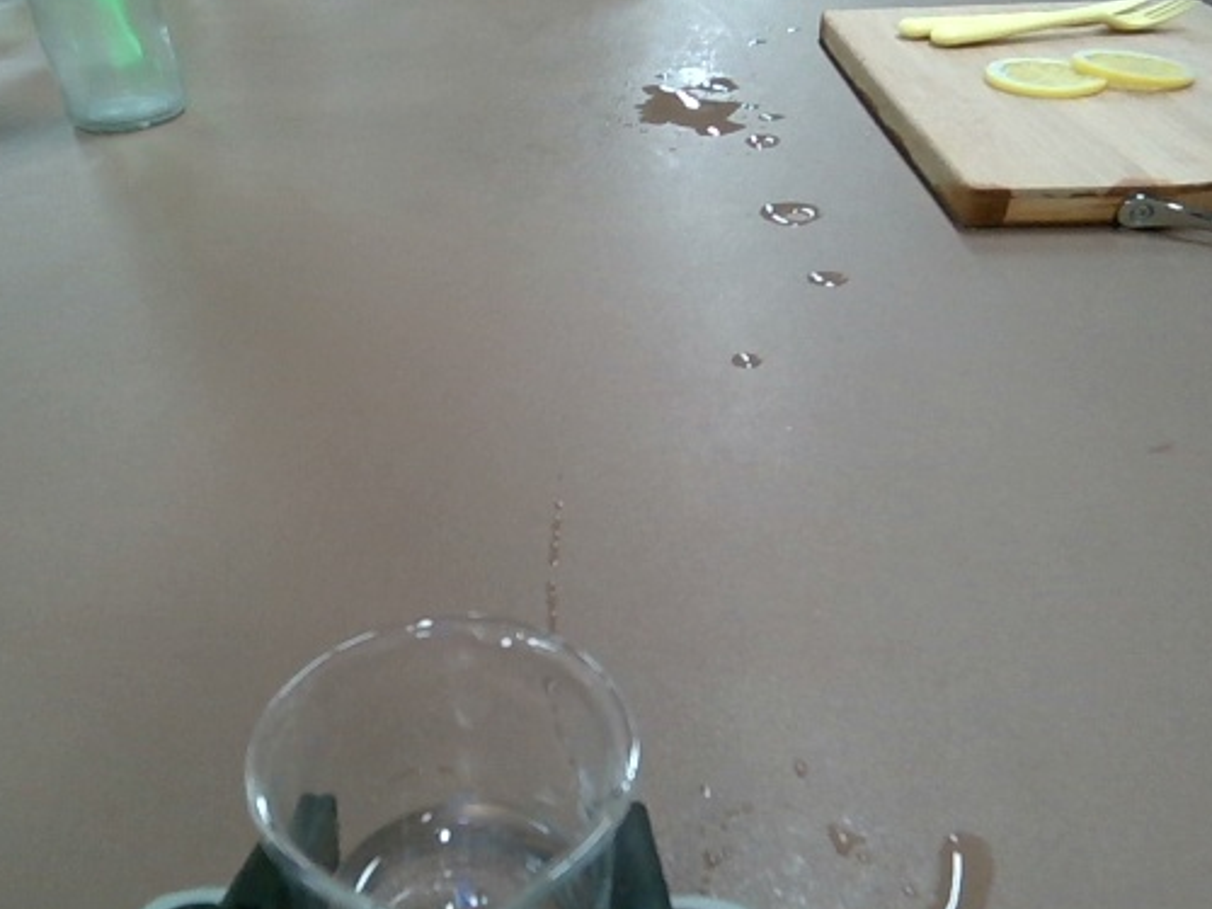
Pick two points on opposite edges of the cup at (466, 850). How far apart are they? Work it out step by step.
Actual size ≈ 4.9 cm
Endpoints: (267, 850), (609, 850)
Size in pixels = 609 - 267 = 342 px
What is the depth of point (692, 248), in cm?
38.3
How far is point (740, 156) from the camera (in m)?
0.464
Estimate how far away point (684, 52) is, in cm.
62.1
